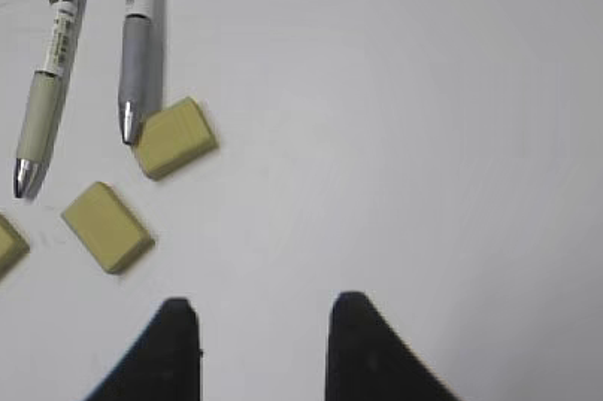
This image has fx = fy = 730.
**Question:** one of the erasers, width
**Answer:** 0.9 inches

**Question:** Determine the length of one of the erasers.
**Answer:** 1.3 inches

**Question:** Depth to the erasers, please.
**Answer:** 11.0 inches

